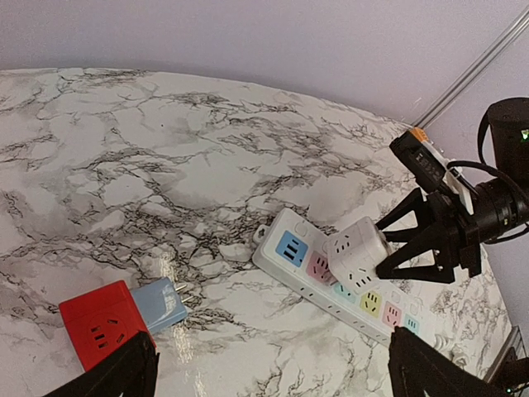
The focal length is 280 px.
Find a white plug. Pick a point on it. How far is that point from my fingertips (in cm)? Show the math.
Where the fingertips would meet: at (272, 349), depth ≈ 9.3 cm
White plug: at (357, 248), depth ≈ 25.5 cm
Ahead = object depth - fingertip depth = 25.5 - 9.3 = 16.2 cm
Right of the fingertips ≈ 8.2 cm
Down from the fingertips ≈ -1.1 cm
Total distance = √(ahead² + right² + down²) = √(16.2² + 8.2² + (-1.1)²) = 18.2 cm
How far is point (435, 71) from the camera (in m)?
0.628
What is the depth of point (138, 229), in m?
0.274
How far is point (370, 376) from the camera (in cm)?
29.6
